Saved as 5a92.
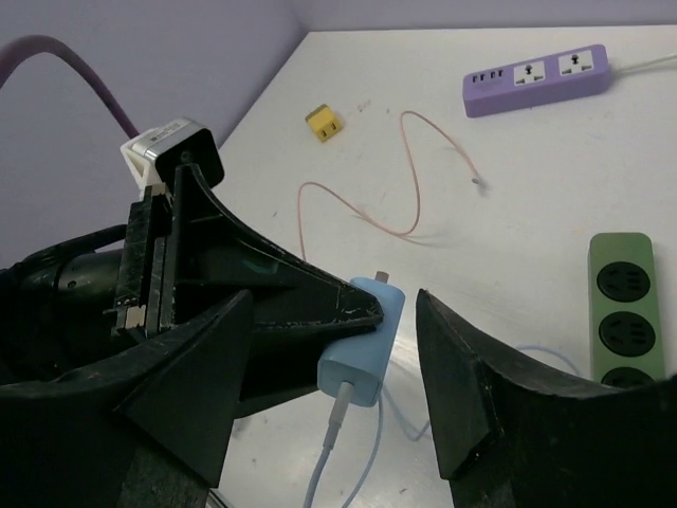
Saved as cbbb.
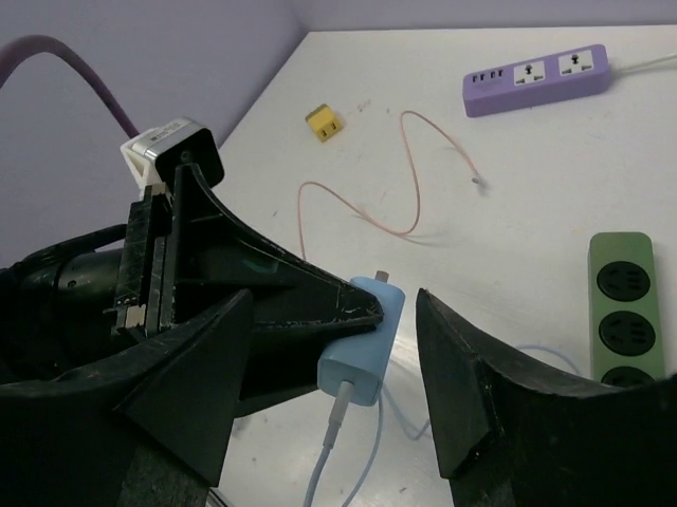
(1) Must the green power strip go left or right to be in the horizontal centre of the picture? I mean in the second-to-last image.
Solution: Left.
